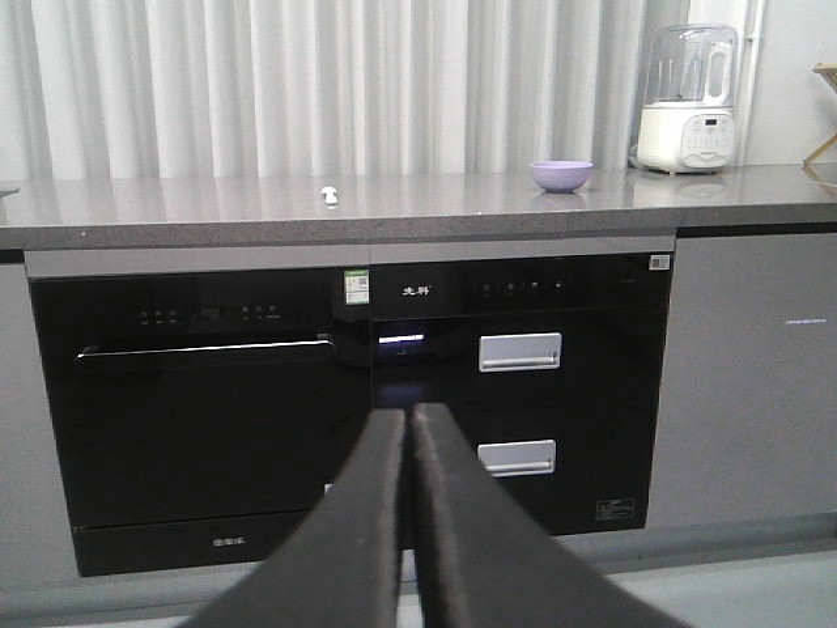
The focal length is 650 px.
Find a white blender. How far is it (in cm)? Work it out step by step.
Location: (687, 124)
Endpoints: (645, 97), (732, 99)
Apparent size = √((732 − 645)² + (99 − 97)²) = 87 px
Actual size ≈ 21.5 cm
Distance from the camera = focal length × actual size ÷ apparent size = 650 × 21.5 ÷ 87 = 160.6 cm
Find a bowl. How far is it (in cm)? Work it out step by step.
Location: (553, 175)
Endpoints: (532, 176), (589, 176)
Apparent size = 589 − 532 = 57 px
Actual size ≈ 11.6 cm
Distance from the camera = focal length × actual size ÷ apparent size = 650 × 11.6 ÷ 57 = 132.3 cm
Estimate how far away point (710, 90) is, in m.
1.645
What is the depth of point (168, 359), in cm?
116.3
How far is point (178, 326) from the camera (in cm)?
116.5
